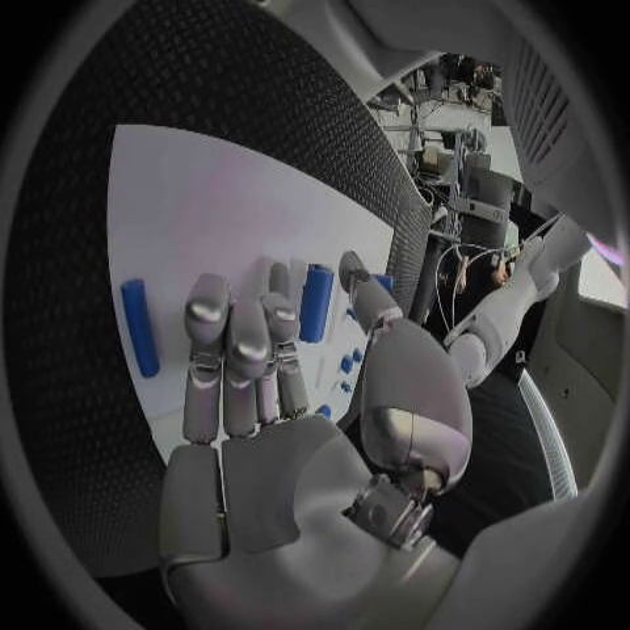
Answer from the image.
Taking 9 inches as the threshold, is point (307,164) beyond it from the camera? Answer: No
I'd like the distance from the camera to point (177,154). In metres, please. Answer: 0.074
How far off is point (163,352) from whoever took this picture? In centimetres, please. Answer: 10.3
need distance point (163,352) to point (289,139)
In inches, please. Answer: 6.7
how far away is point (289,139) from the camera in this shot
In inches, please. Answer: 4.9
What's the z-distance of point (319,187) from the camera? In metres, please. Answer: 0.164
